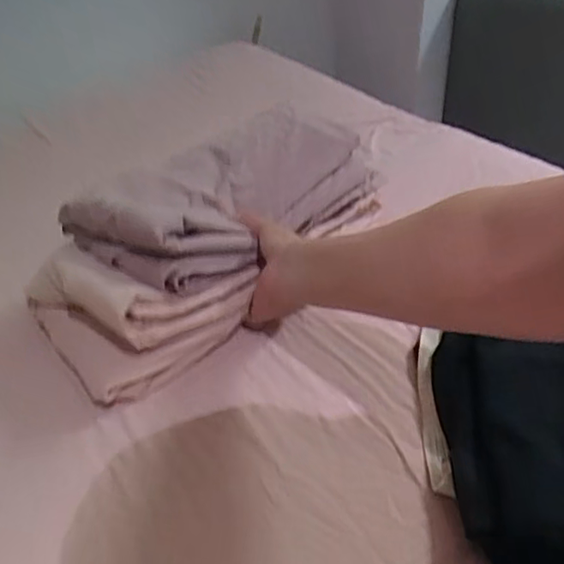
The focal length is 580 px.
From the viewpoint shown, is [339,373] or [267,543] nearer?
[267,543]

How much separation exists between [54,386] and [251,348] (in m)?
0.19

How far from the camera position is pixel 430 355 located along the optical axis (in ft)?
1.75

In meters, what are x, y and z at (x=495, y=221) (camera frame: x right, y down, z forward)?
(0.115, -0.033, 0.311)

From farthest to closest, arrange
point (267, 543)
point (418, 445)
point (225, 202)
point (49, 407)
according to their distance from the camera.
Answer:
point (225, 202) → point (49, 407) → point (418, 445) → point (267, 543)

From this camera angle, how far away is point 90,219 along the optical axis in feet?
1.89

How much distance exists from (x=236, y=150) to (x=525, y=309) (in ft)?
1.46

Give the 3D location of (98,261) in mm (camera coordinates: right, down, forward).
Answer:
(-179, -21, 563)

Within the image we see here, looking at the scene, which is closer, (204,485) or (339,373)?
(204,485)

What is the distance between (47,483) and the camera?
493mm

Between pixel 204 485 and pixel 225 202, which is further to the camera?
pixel 225 202

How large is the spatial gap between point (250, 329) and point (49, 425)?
211 millimetres

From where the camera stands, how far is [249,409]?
0.52 metres

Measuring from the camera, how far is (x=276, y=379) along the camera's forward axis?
0.55 metres

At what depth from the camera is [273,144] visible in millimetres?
640

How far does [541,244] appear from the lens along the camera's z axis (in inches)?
10.86

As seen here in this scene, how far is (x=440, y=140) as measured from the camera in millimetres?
849

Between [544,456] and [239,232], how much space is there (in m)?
0.33

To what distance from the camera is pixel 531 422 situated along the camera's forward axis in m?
0.43

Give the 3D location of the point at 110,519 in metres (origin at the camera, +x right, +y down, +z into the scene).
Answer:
(-0.137, 0.190, 0.461)

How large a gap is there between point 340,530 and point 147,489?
0.526ft

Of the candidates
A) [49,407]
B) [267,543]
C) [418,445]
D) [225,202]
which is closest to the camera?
[267,543]

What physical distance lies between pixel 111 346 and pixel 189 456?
133mm
